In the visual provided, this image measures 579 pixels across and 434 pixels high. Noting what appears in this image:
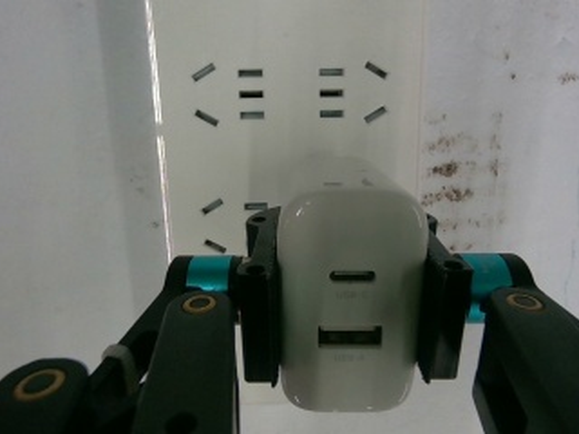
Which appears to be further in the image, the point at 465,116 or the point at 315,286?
the point at 465,116

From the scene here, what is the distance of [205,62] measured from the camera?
0.120 metres

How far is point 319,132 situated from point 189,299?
7.4 centimetres

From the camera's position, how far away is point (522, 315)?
6.6 cm

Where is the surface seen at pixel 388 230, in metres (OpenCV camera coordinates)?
(0.020, 0.003, 0.078)

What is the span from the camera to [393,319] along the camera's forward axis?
0.273 feet

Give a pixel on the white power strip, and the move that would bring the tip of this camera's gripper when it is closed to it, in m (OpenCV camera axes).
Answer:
(288, 118), offset (-0.011, -0.038, 0.013)

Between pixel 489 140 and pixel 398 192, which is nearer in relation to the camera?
pixel 398 192

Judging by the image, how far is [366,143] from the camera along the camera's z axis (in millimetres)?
128

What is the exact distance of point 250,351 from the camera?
0.081m

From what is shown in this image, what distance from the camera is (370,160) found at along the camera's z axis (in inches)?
5.08

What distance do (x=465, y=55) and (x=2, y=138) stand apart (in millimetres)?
180

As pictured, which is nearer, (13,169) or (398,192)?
(398,192)

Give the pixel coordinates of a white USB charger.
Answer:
[348, 299]

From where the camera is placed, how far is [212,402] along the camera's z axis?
1.97 inches

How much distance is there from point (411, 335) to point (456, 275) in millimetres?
18

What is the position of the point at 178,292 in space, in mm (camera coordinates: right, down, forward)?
(-23, 16, 83)

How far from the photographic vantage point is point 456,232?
0.545ft
